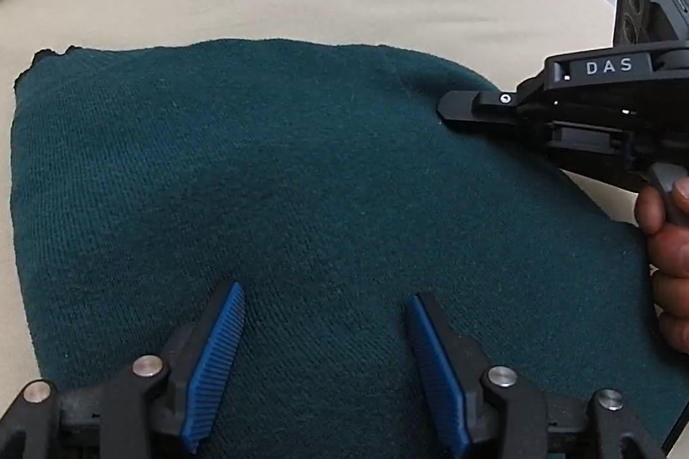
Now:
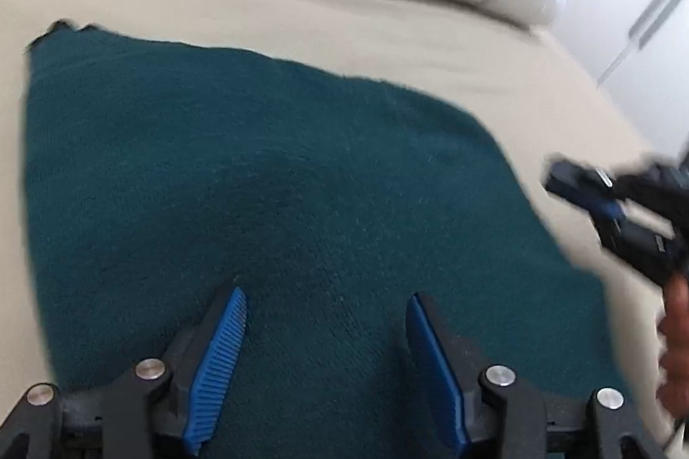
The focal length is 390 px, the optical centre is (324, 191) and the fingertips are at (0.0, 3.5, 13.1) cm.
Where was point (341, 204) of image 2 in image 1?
[335, 188]
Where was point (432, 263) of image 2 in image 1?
[444, 239]
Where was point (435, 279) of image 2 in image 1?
[449, 255]
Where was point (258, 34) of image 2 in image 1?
[247, 20]
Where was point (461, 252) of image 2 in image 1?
[476, 217]
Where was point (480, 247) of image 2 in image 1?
[500, 208]
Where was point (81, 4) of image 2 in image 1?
[65, 28]
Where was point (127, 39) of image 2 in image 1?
[107, 53]
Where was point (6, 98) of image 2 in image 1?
out of view
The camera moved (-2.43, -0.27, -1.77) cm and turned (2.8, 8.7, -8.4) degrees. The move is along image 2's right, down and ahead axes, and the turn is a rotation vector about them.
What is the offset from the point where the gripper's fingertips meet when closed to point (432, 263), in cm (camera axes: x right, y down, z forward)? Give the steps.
Match in image 1: (444, 239)
Lens distortion: small
Without the rotation = (444, 239) rotated by (-2.8, -8.7, 8.4) degrees = (373, 269)
Parallax in x = 373 - 432 = -59 px
Pixels from centre = 373 - 324 = 49 px
Depth = (focal length * move right - pixels from centre * move ahead) / parallax = (390 * (-2.43) - 49 * (-1.77)) / (-59) = (-947.7 - (-86.73)) / (-59) = -860.97 / (-59) = 14.6 cm
Right of the camera ≈ 4.2 cm
Down from the camera ≈ 2.8 cm
From the fingertips = (right, down, depth) - fingertips = (4.2, 2.8, 14.6) - (0.0, 3.5, 13.1) = (4.2, -0.7, 1.5) cm
Between the fingers? no
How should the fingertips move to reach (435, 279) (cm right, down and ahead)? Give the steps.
Match in image 1: (449, 255)
Lens distortion: small
Without the rotation = (449, 255) rotated by (-2.8, -8.7, 8.4) degrees = (376, 285)
Parallax in x = 376 - 435 = -59 px
Pixels from centre = 376 - 324 = 52 px
Depth = (focal length * move right - pixels from centre * move ahead) / parallax = (390 * (-2.43) - 52 * (-1.77)) / (-59) = (-947.7 - (-92.04)) / (-59) = -855.66 / (-59) = 14.5 cm
Right of the camera ≈ 4.3 cm
Down from the camera ≈ 3.4 cm
From the fingertips = (right, down, depth) - fingertips = (4.3, 3.4, 14.5) - (0.0, 3.5, 13.1) = (4.3, -0.1, 1.4) cm
Between the fingers? maybe
